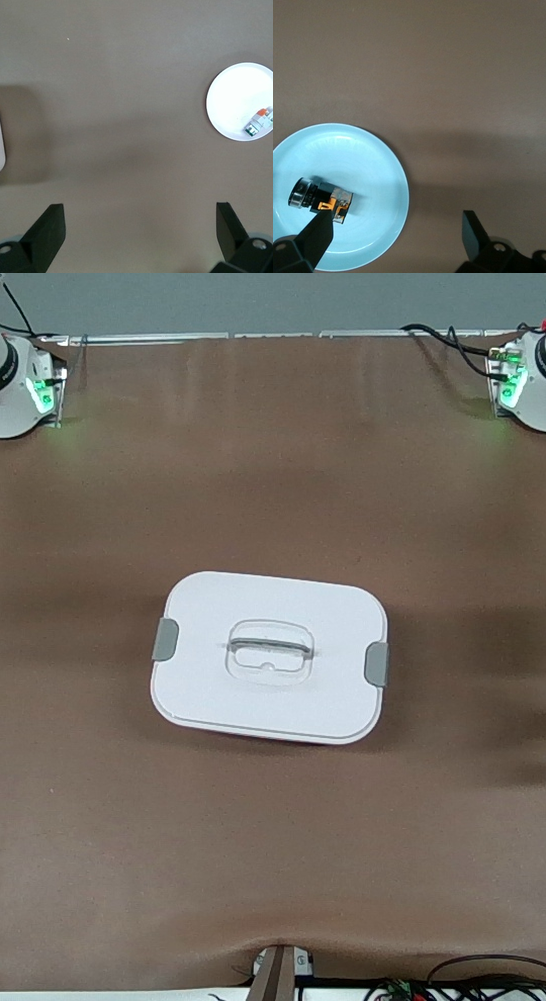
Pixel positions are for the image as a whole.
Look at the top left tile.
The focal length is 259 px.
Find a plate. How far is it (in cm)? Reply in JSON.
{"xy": [235, 96], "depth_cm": 61.5}
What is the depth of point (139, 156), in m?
0.645
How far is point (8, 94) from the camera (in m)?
0.627
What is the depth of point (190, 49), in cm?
60.5
